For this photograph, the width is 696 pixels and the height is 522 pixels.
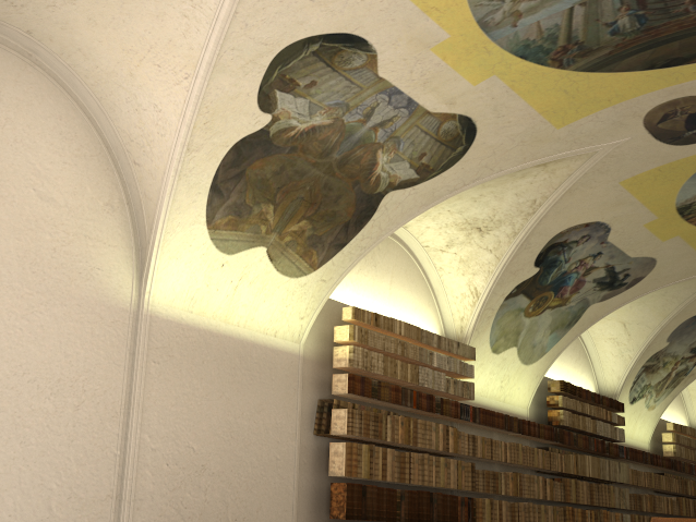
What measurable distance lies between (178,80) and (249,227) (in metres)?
2.47

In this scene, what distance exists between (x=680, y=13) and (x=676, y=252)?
8833mm

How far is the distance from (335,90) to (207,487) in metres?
5.02

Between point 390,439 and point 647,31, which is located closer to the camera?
point 647,31

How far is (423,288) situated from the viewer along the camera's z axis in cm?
1721

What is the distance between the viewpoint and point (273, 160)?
11.7 metres

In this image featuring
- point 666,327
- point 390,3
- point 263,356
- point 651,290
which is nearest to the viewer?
point 390,3

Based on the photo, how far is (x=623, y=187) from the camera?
52.3 feet

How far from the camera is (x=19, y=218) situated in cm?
994

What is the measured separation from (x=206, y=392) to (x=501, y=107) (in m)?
5.32

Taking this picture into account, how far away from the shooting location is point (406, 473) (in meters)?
14.6

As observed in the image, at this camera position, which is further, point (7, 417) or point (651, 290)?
point (651, 290)

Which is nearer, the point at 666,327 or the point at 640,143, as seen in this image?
the point at 640,143

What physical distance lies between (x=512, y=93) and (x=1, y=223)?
6583mm

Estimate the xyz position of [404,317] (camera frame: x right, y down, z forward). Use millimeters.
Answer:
(942, 954, 16493)

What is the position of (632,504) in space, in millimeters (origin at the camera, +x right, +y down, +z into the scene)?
(6534, 5599, 23005)

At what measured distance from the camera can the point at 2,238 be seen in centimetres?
974

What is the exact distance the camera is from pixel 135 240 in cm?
1135

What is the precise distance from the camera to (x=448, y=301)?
17487mm

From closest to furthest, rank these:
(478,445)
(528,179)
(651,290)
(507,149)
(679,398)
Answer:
1. (507,149)
2. (528,179)
3. (478,445)
4. (651,290)
5. (679,398)

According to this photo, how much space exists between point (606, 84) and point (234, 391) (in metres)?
6.26

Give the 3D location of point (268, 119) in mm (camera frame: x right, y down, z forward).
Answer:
(-923, -1655, 11200)

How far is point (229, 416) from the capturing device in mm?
12268
